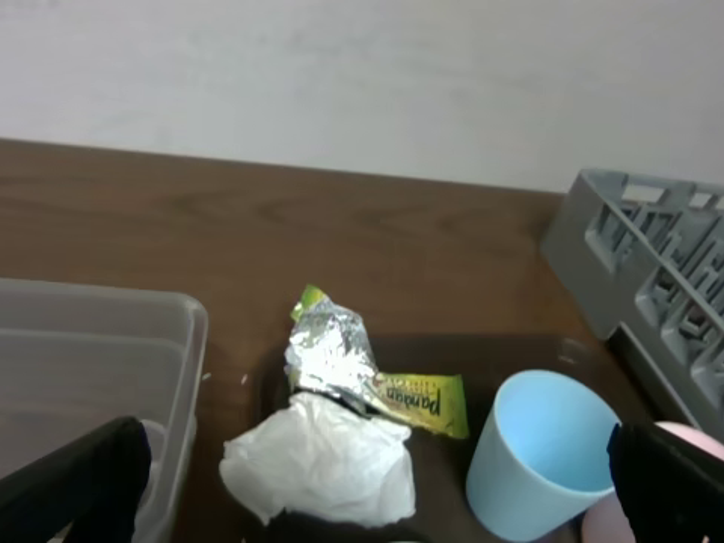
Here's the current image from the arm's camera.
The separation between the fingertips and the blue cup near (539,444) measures 9.8 inches.
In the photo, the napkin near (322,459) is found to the left of the gripper.
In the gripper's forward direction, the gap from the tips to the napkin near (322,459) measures 5.5 inches.
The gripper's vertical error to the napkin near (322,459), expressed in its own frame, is 6.1 inches down.
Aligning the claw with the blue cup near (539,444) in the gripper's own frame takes 3.9 inches right and 6.4 inches down.
